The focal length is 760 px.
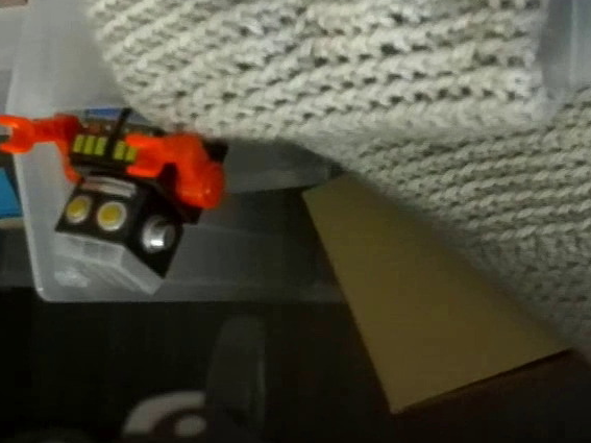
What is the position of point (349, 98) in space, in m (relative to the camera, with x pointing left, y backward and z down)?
(-0.015, -0.205, -0.033)

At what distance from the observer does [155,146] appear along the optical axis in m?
0.221

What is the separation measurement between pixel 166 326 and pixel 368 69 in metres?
0.450

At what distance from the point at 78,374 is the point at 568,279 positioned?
1.633 ft

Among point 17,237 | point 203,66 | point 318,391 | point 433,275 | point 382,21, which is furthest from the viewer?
point 17,237

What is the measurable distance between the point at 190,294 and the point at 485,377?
14.2 cm

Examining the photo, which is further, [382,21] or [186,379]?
[186,379]

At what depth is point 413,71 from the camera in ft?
0.640

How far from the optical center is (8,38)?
30.6 centimetres

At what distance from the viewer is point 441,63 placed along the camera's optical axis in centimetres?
19.2

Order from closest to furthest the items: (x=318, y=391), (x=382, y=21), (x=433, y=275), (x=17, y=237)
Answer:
(x=382, y=21)
(x=433, y=275)
(x=318, y=391)
(x=17, y=237)

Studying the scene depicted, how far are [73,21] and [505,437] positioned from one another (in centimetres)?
38.0

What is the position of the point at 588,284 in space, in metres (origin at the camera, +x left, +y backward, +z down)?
(-0.093, -0.239, 0.020)

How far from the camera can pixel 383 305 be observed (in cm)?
31.0

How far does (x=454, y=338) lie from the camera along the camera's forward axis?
300 millimetres

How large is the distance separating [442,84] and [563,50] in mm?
33

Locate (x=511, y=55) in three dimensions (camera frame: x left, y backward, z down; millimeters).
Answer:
(-52, -183, -40)

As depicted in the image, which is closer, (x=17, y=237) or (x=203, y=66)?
(x=203, y=66)

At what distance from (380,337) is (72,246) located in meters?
0.131

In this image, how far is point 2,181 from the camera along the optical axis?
40.6cm

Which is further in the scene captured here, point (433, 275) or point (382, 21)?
point (433, 275)

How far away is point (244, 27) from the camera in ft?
0.670

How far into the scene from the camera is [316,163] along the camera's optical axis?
0.332 meters
